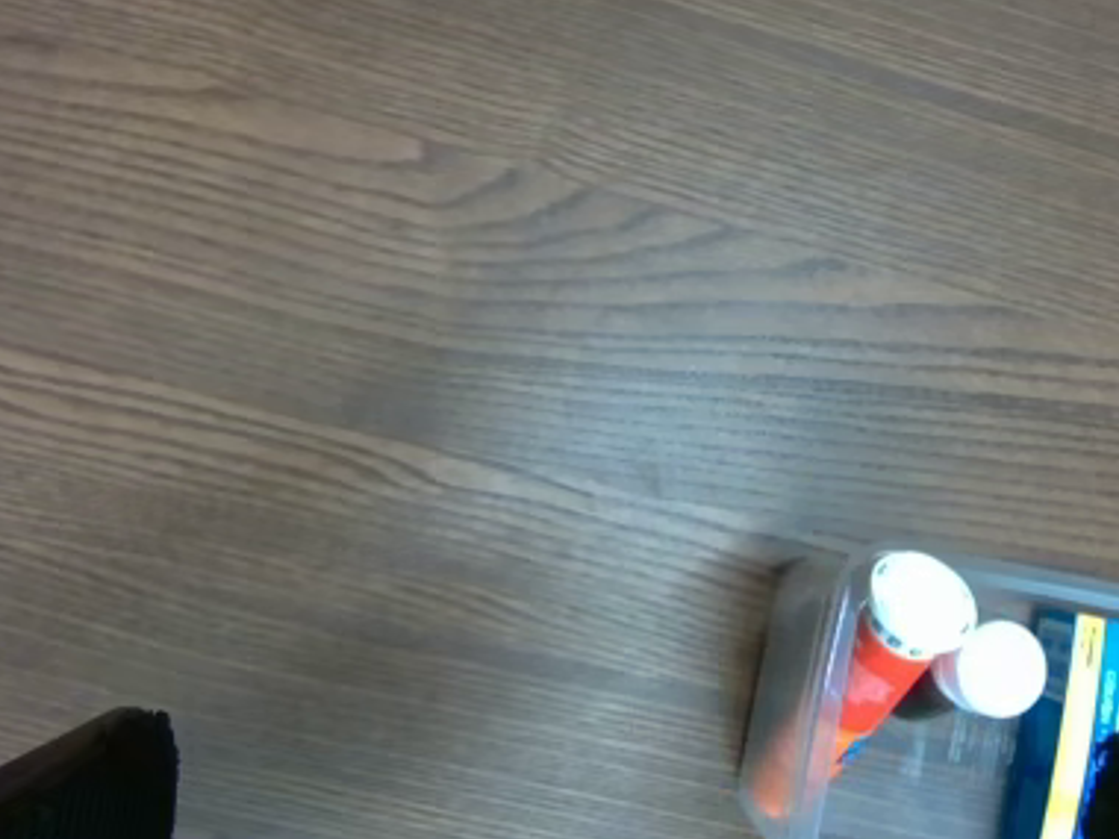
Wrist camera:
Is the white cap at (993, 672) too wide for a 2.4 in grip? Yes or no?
No.
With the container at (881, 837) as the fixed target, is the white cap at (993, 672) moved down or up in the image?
Down.
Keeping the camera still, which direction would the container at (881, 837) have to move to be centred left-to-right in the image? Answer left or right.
Left.
